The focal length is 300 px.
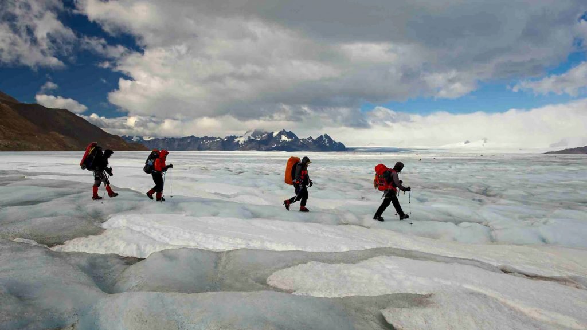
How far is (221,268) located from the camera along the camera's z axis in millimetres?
5594

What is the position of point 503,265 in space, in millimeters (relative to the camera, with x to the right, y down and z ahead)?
(4323, 2070, 6129)

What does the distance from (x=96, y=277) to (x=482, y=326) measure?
5.97 meters

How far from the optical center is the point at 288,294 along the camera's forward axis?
443cm

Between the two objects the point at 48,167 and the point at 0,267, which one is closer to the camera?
the point at 0,267

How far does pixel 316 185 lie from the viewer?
18.6 meters

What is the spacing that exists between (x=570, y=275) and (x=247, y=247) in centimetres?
650

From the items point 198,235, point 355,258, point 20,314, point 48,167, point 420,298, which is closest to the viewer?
point 20,314

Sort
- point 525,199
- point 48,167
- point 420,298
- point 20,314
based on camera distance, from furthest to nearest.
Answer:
point 48,167, point 525,199, point 420,298, point 20,314

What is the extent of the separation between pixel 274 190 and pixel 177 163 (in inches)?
1212

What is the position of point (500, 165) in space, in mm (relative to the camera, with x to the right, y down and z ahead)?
(29871, 124, 42938)

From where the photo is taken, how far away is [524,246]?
760 centimetres

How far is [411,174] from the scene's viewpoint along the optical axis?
1090 inches

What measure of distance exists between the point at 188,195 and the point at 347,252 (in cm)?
953

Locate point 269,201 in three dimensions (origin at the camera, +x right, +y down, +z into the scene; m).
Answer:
(-1.07, 1.64, 13.41)

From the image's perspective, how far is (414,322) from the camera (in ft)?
12.9

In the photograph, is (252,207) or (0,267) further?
(252,207)

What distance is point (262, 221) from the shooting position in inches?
355

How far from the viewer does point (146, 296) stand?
158 inches

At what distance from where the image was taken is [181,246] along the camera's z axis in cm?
688

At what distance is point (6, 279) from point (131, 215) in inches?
197

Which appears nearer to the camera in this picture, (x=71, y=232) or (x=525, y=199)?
(x=71, y=232)

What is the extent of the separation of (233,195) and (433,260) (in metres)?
10.3
